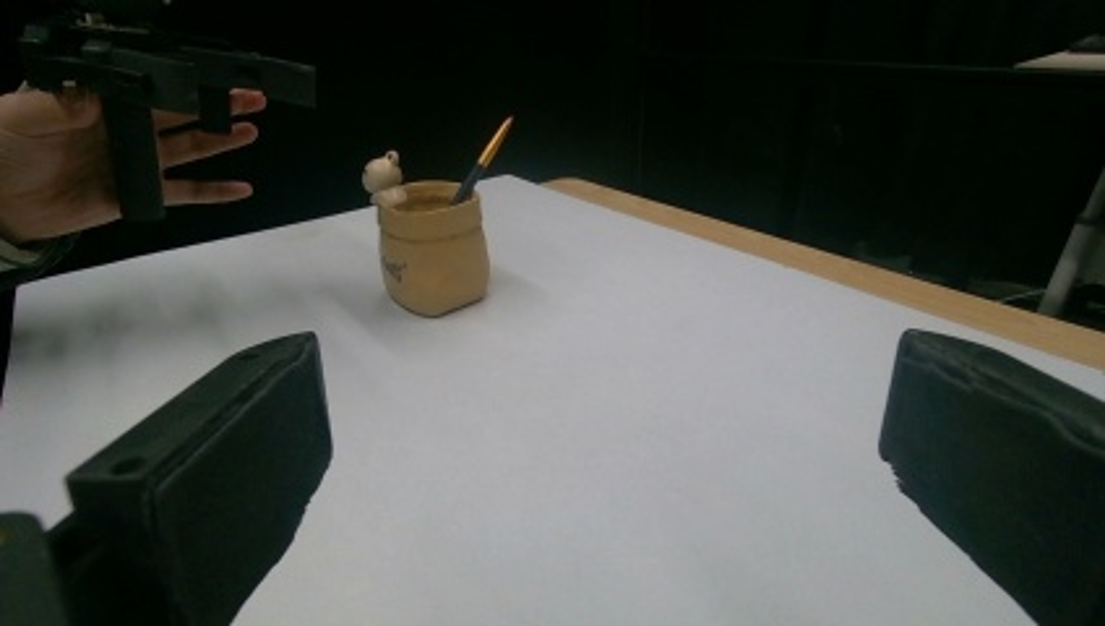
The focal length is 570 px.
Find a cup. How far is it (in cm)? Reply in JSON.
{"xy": [436, 267], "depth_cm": 38.6}
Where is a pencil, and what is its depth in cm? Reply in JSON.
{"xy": [462, 196], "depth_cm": 40.3}
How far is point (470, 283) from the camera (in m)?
0.404
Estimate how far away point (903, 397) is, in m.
0.081
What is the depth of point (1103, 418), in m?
0.060
